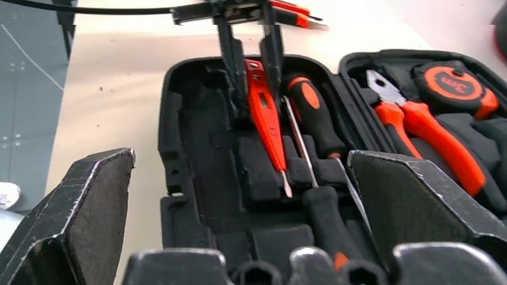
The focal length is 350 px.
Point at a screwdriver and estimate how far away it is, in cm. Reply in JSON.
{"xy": [260, 97], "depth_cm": 26.1}
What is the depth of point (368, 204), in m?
0.094
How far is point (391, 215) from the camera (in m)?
0.081
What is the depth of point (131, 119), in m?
0.284
